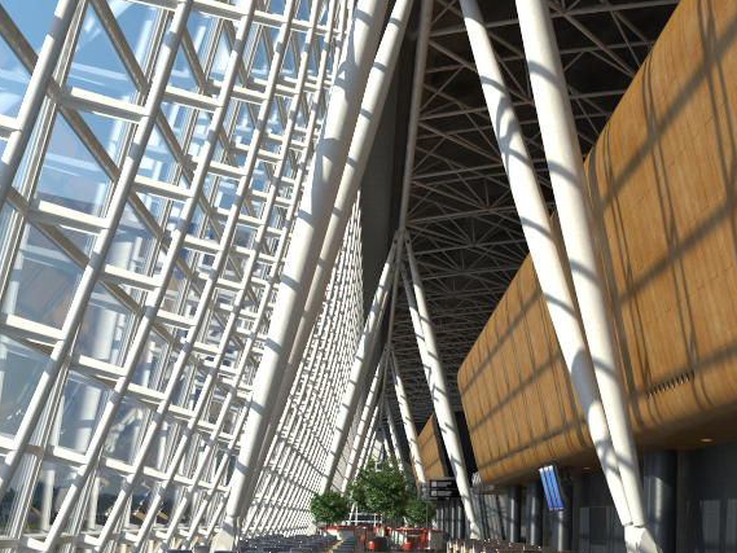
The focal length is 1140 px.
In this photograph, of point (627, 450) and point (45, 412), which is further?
point (627, 450)

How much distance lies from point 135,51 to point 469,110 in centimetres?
2710

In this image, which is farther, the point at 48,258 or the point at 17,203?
the point at 48,258

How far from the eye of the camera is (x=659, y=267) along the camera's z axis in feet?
57.8

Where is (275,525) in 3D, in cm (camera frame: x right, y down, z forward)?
(-368, 980, 4451)

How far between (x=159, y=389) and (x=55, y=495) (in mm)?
4548

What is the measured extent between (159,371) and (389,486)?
1367 inches

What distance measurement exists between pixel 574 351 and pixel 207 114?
8.82 m

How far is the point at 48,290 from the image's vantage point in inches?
481

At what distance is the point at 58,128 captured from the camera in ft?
37.7

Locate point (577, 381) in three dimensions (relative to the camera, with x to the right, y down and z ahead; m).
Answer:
(4.01, 2.03, 22.29)

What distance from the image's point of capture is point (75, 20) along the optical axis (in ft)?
36.9

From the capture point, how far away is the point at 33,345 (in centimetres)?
1186

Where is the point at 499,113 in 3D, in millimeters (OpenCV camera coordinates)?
(2641, -3246, 24568)

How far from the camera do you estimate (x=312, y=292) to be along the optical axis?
75.2ft

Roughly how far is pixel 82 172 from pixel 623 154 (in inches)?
361

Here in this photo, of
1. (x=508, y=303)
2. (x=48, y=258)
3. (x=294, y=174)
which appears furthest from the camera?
(x=508, y=303)

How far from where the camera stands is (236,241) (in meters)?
22.7

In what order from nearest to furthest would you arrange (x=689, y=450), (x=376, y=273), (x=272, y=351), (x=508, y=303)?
1. (x=272, y=351)
2. (x=689, y=450)
3. (x=508, y=303)
4. (x=376, y=273)

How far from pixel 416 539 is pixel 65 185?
46.5m

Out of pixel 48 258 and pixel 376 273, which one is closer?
pixel 48 258

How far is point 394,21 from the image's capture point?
83.7 feet

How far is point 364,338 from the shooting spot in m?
52.4
